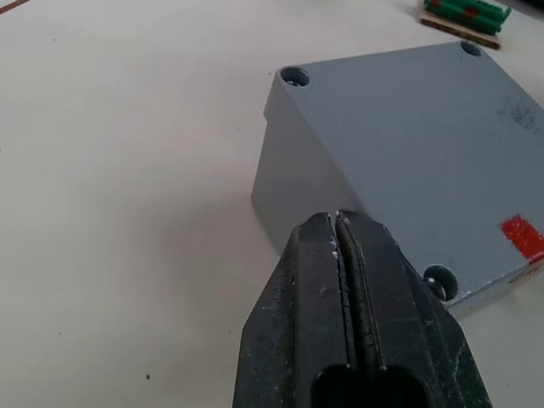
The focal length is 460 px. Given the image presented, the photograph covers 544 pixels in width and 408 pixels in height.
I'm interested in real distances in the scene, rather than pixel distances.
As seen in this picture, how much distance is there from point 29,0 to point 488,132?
192mm

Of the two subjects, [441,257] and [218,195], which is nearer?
[441,257]

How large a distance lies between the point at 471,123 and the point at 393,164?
3.3 cm

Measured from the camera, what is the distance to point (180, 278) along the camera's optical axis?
13.7 centimetres

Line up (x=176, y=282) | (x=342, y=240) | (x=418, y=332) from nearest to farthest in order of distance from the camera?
(x=418, y=332) → (x=342, y=240) → (x=176, y=282)

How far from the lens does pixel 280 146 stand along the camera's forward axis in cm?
12.7

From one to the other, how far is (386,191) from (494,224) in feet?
0.088

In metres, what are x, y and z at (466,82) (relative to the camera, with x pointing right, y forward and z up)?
(0.059, 0.134, 0.036)

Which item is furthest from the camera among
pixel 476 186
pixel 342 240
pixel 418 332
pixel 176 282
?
pixel 176 282

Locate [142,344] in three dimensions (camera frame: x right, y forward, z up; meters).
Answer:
(-0.035, 0.125, -0.038)

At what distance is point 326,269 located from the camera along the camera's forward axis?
0.236 ft

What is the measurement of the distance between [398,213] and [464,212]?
0.057ft

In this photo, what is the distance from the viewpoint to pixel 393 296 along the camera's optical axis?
66mm

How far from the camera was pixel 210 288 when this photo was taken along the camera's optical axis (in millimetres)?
138

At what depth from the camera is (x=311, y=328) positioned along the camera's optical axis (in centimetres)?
6.2

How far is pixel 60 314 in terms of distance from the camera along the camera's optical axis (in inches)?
4.92

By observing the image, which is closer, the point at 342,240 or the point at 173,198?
the point at 342,240

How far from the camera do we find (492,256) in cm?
9.9

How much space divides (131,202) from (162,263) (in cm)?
2.4

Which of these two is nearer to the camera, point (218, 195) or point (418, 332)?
point (418, 332)

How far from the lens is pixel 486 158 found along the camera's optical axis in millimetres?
117

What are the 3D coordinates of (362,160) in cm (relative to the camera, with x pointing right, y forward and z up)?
(2.1, 10.7, 1.0)
